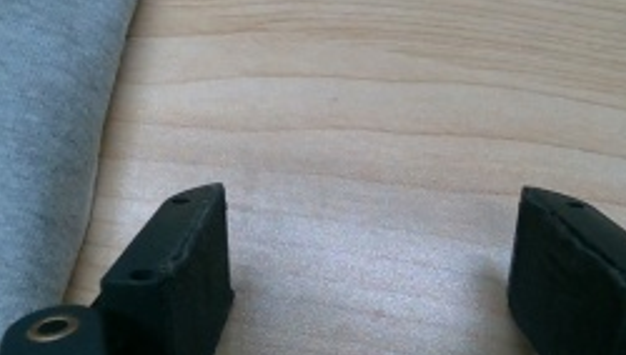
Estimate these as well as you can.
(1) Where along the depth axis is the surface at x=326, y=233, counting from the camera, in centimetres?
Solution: 11.6 centimetres
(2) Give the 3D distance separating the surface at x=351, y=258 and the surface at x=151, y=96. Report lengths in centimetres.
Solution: 6.5 centimetres
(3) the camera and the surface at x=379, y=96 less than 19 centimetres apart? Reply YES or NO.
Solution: YES
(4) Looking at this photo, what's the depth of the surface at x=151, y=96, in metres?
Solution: 0.136 metres
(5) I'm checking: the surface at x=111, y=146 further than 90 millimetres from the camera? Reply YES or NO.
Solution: YES
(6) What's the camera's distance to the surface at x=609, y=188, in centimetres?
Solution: 12.1 centimetres
